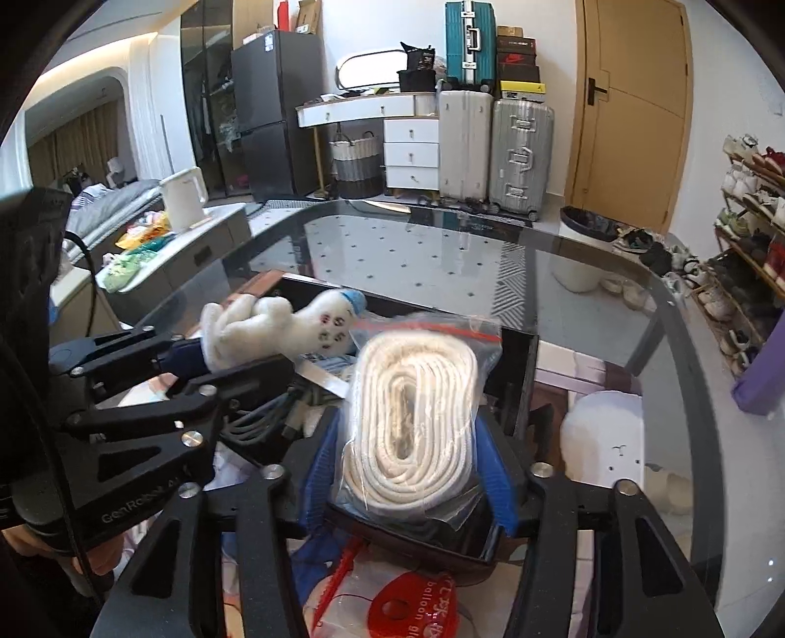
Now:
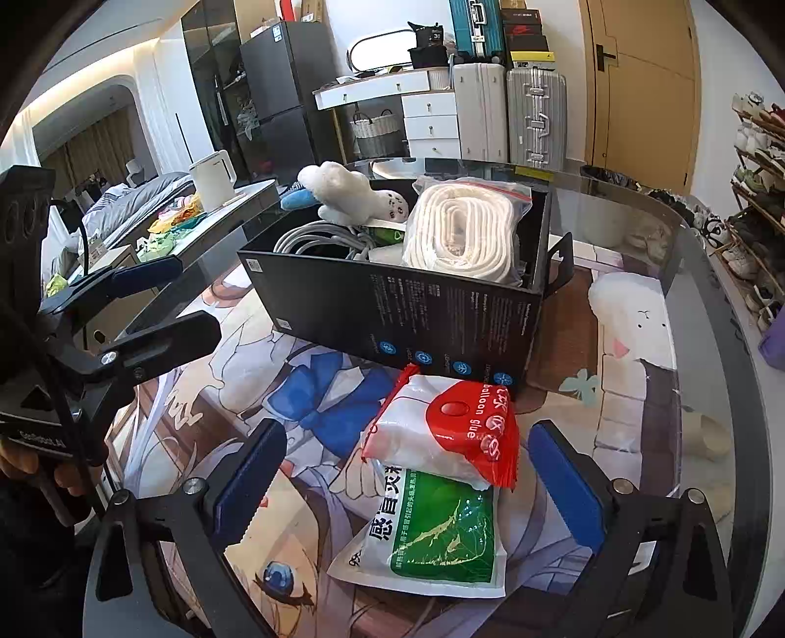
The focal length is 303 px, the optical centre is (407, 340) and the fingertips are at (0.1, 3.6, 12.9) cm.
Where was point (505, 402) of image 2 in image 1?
[445, 606]
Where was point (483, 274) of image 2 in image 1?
[432, 496]
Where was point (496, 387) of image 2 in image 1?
[439, 585]
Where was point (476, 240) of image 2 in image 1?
[425, 439]
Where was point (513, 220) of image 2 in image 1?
[477, 386]
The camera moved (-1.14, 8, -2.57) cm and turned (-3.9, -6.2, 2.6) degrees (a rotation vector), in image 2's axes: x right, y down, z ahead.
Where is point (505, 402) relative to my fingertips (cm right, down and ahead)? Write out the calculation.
In image 1: (445, 606)
Lens distortion: too large to triangulate
Estimated depth ≈ 12.3 cm
Right of the camera ≈ 4.2 cm
Down from the camera ≈ 2.7 cm
From the fingertips = (right, down, depth) - fingertips = (4.2, 2.7, 12.3) - (0.1, 3.6, 12.9) = (4.1, -0.9, -0.6) cm
If I closed now, would that point be between the fingertips? maybe
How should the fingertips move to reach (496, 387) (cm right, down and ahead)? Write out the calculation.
In image 1: (439, 585)
Lens distortion: too large to triangulate
Estimated depth ≈ 13.3 cm
Right of the camera ≈ 4.0 cm
Down from the camera ≈ 2.2 cm
From the fingertips = (right, down, depth) - fingertips = (4.0, 2.2, 13.3) - (0.1, 3.6, 12.9) = (3.9, -1.4, 0.4) cm
If I closed now, would that point be between the fingertips? maybe
